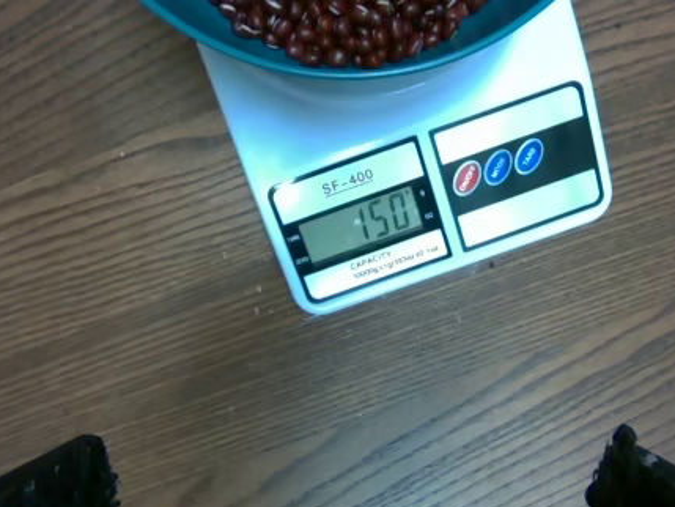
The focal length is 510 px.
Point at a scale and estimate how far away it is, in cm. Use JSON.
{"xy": [419, 170], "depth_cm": 22.2}
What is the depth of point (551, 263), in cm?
25.1
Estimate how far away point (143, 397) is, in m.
0.254
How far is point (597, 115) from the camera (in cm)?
22.2
